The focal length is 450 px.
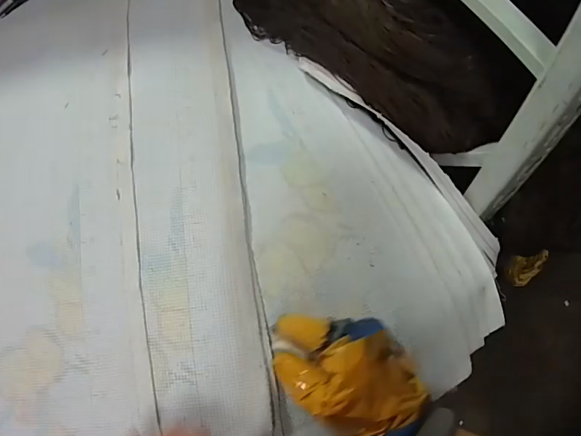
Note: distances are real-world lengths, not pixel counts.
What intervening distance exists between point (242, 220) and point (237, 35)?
0.771ft

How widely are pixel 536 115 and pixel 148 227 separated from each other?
33.9cm

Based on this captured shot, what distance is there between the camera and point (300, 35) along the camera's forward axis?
1.497 ft

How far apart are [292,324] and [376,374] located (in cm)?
7.5

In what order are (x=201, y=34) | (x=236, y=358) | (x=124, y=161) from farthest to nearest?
(x=201, y=34)
(x=124, y=161)
(x=236, y=358)

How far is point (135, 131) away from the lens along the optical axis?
43.2 cm

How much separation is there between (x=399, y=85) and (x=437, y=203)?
12.3cm

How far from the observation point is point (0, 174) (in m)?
0.41

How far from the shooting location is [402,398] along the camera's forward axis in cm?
27.6

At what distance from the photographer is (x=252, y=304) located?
1.247 feet

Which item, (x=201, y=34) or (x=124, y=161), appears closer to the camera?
(x=124, y=161)

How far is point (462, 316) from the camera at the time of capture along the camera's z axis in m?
0.40

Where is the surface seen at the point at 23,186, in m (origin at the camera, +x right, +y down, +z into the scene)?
(-0.274, -0.033, 0.403)

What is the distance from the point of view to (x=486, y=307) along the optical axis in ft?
1.36

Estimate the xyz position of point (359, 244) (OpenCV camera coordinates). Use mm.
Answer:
(64, 24, 412)

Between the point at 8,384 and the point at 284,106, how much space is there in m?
0.39

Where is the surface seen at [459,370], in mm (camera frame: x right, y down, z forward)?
(170, 149, 401)

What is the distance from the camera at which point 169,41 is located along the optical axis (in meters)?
0.48

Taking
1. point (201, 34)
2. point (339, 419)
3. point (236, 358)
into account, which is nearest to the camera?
point (339, 419)

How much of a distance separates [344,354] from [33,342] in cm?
27.6

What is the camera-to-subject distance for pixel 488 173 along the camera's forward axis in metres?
0.38
